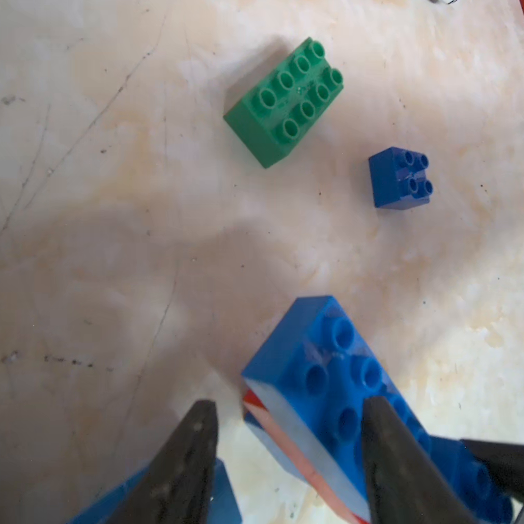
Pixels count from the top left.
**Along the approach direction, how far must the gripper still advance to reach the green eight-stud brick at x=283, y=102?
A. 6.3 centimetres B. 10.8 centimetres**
B.

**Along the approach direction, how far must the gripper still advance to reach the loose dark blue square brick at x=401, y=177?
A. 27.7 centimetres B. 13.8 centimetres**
B.

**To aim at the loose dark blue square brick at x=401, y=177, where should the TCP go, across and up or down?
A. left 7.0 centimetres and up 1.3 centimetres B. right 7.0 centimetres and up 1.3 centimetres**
B.

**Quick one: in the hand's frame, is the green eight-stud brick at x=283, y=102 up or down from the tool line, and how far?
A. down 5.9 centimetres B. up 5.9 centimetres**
B.

